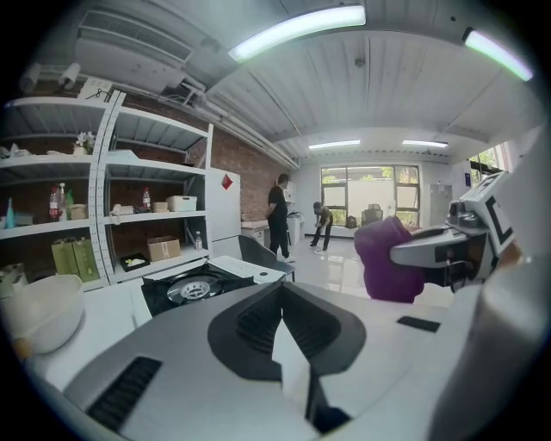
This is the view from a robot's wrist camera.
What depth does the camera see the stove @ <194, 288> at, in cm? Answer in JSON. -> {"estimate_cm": 25.4}
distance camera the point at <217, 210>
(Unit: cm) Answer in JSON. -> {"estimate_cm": 144.8}
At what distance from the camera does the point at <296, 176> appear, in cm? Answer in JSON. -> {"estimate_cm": 480.1}
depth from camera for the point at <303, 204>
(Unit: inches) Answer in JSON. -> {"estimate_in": 187.1}
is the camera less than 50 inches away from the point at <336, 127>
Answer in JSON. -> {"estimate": false}
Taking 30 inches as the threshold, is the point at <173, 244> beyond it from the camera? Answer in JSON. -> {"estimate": true}
